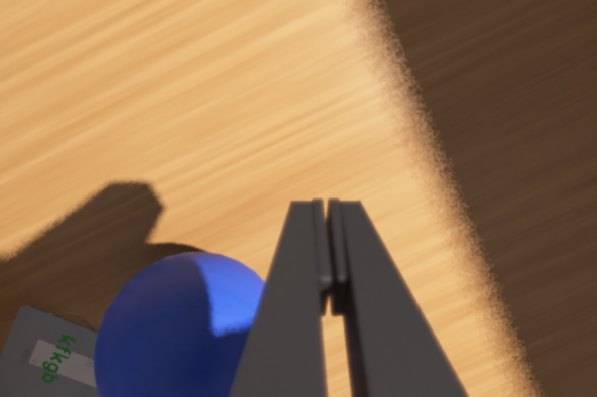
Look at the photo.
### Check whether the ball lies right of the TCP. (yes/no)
no

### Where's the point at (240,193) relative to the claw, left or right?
left

